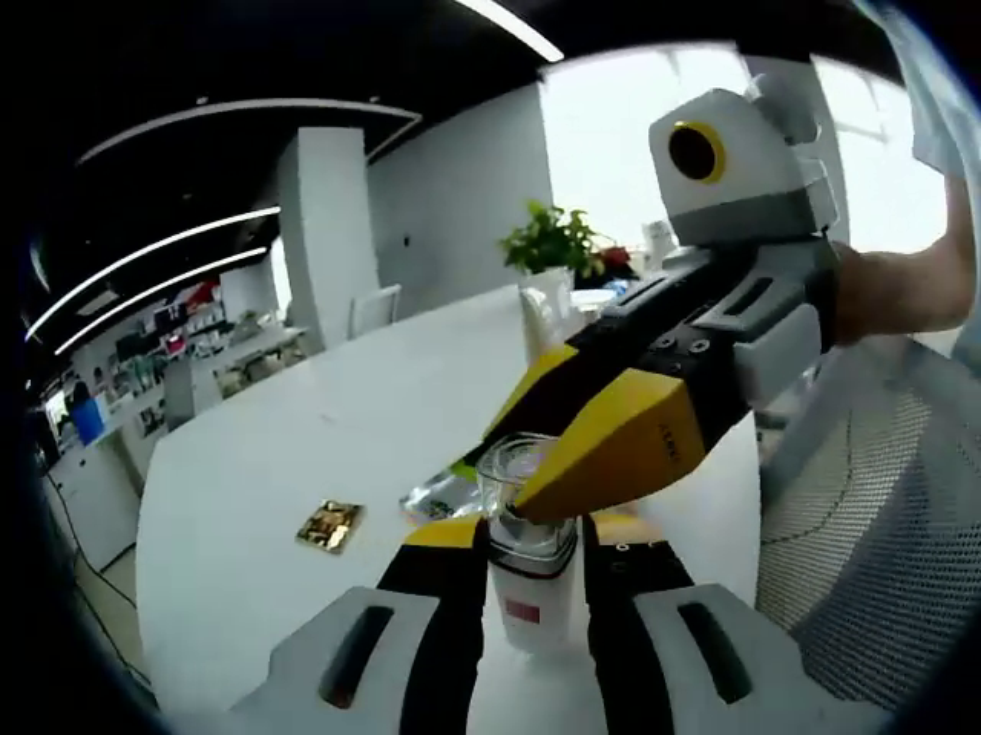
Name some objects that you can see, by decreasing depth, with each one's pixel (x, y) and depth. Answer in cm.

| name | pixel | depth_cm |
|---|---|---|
| white chair | [377, 310] | 127.0 |
| green potted plant | [554, 238] | 103.3 |
| silver plastic packet | [454, 492] | 28.2 |
| brown square packet | [331, 524] | 24.5 |

